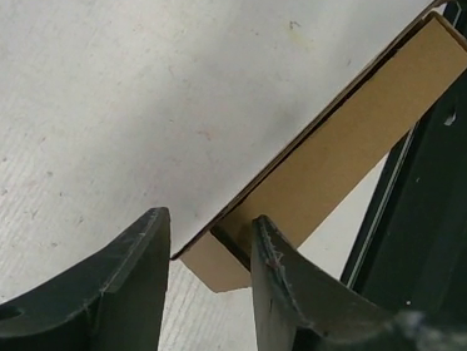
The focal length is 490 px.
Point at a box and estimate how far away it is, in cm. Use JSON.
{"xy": [309, 177], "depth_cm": 17.0}
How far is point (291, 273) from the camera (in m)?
0.10
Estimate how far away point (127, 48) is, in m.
0.30
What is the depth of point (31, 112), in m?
0.28
